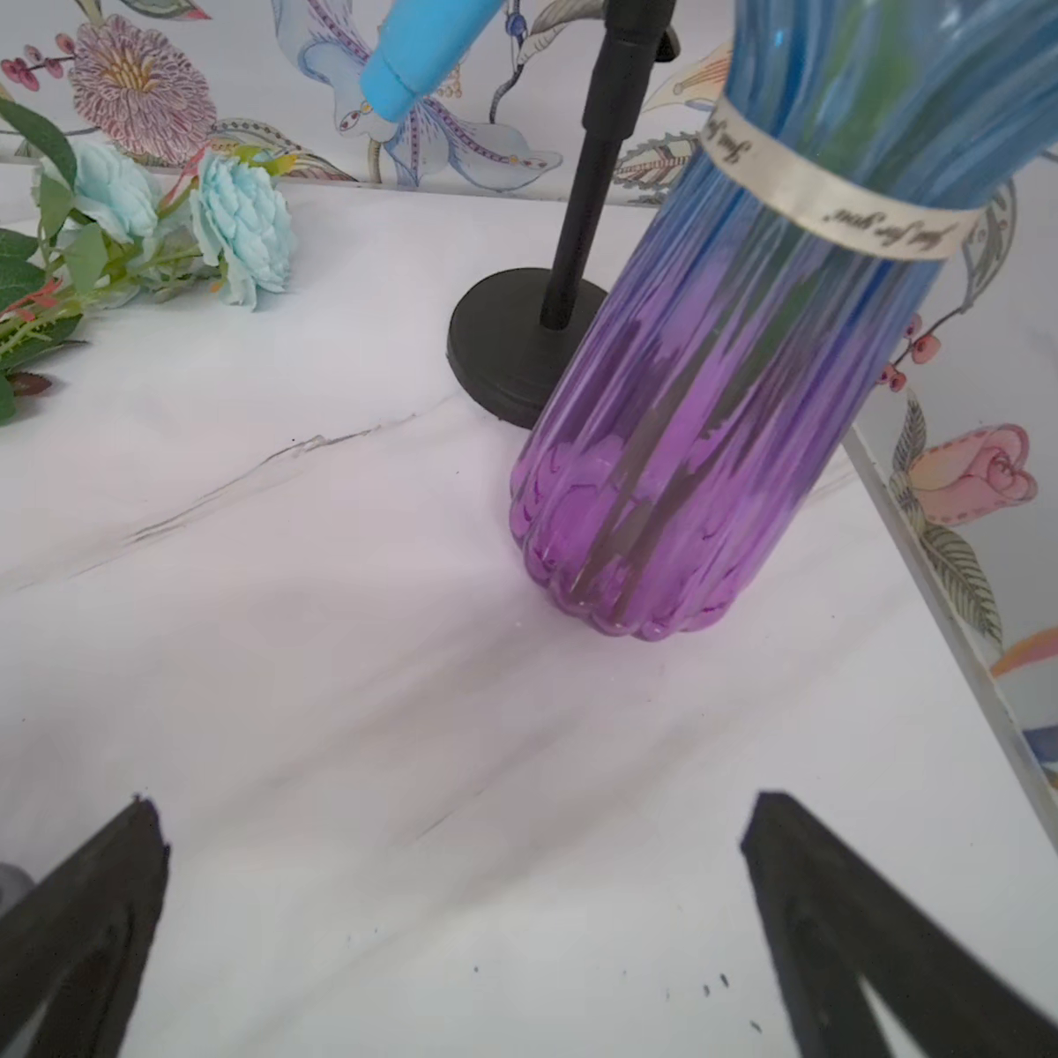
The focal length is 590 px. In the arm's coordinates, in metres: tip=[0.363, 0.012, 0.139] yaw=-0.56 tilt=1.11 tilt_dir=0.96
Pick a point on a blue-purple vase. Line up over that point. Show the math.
Blue-purple vase: pixel (726, 411)
Spot straight below the gripper: (417, 915)
Gap right in the picture ≈ 0.080 m
Gap up in the picture ≈ 0.109 m
Picture right, in the arm's axes = (cos(yaw), sin(yaw)) = (cos(-0.56), sin(-0.56)) = (0.847, -0.531)
Picture up, in the arm's axes = (-sin(yaw), cos(yaw)) = (0.531, 0.847)
Move = gap right × picture right + gap up × picture up = 0.080 × (0.847, -0.531) + 0.109 × (0.531, 0.847) = (0.126, 0.050) m
Target = tip + move = (0.363, 0.012) + (0.126, 0.050) = (0.489, 0.062) m
Length of the move = √(0.126² + 0.050²) = 0.136 m
Already lined up (within 0.02 m)? 0.136 ≥ 0.02, so no
